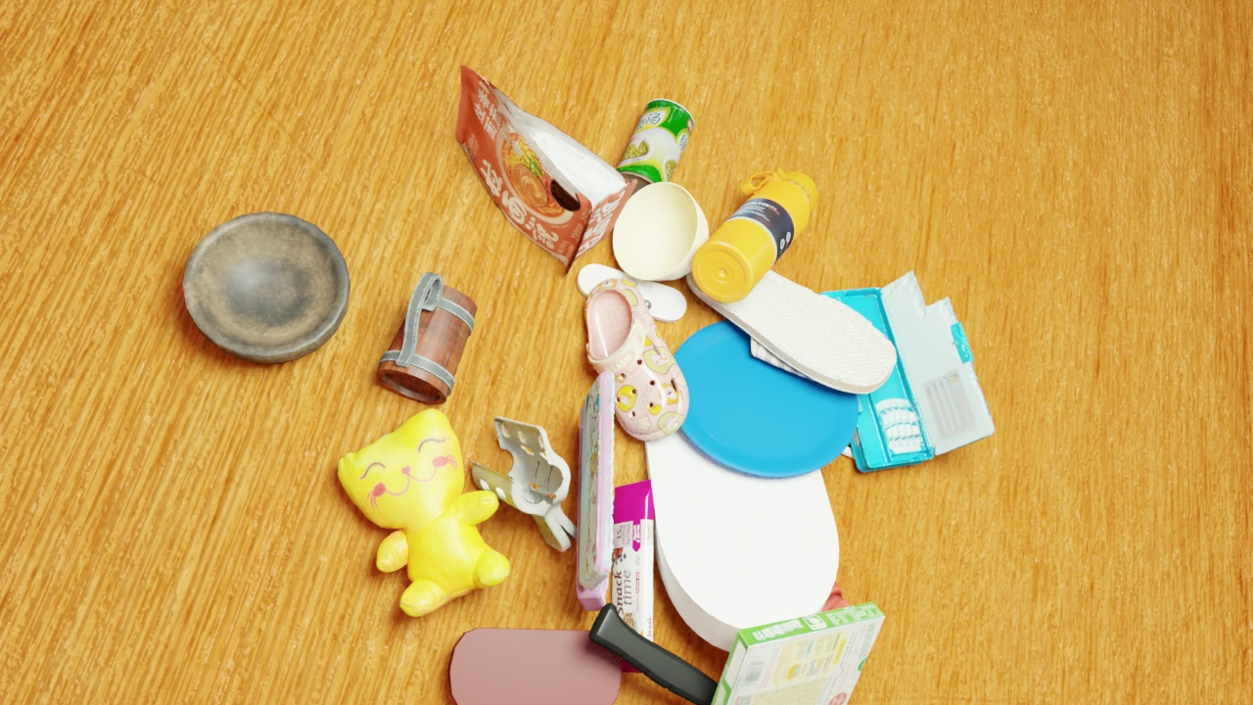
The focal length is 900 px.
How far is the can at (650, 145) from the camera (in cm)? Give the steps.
Edge pixels: (676, 102), (633, 192)
Physical span across the line of sight ≈ 12.3 cm
Span in the image = √((676 - 633)² + (192 - 102)²) = 100 px
Depth = focal length × physical span / span in the image = 900 × 12.3 / 100 = 110.7 cm
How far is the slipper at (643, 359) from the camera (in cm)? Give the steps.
Edge pixels: (596, 286), (668, 436)
Physical span across the line of sight ≈ 18.6 cm
Span in the image = √((668 - 596)² + (436 - 286)²) = 166 px
Depth = focal length × physical span / span in the image = 900 × 18.6 / 166 = 100.8 cm
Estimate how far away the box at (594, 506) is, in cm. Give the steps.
Edge pixels: (598, 375), (597, 610)
Physical span across the line of sight ≈ 23.9 cm
Span in the image = √((598 - 597)² + (610 - 375)²) = 235 px
Depth = focal length × physical span / span in the image = 900 × 23.9 / 235 = 91.5 cm
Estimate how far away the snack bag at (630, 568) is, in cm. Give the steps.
Edge pixels: (645, 479), (645, 637)
Physical span across the line of sight ≈ 16.8 cm
Span in the image = 637 - 479 = 158 px
Depth = focal length × physical span / span in the image = 900 × 16.8 / 158 = 95.7 cm
